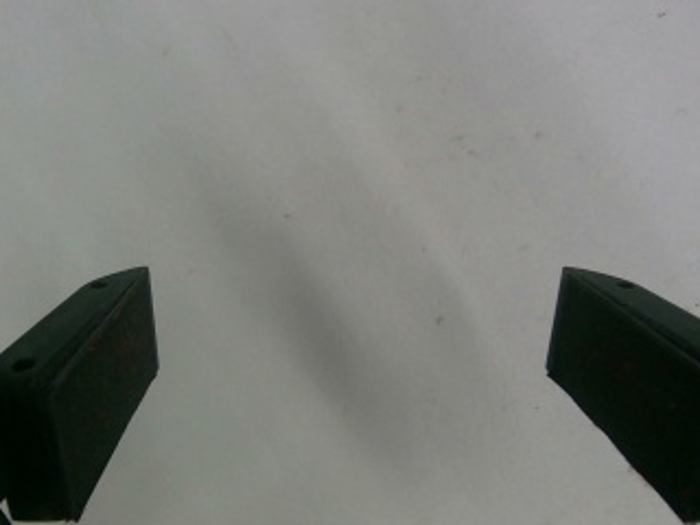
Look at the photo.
please estimate depth for the spot at (x=92, y=145)
Measure in centimeters.
15.0
Say the depth of the spot at (x=414, y=237). Measure in centimeters.
15.5
Would you say the spot at (x=639, y=165) or the spot at (x=33, y=432) is farther from the camera?
spot at (x=639, y=165)
Estimate the true distance between the spot at (x=33, y=432) and the spot at (x=414, y=237). Measure in centimeters.
11.9
